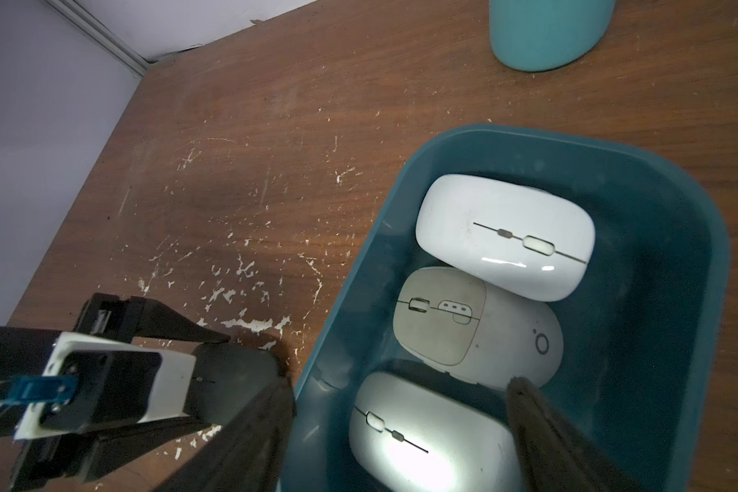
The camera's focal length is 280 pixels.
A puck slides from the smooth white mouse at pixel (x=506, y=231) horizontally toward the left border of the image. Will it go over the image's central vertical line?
yes
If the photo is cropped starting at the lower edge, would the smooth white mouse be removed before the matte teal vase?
yes
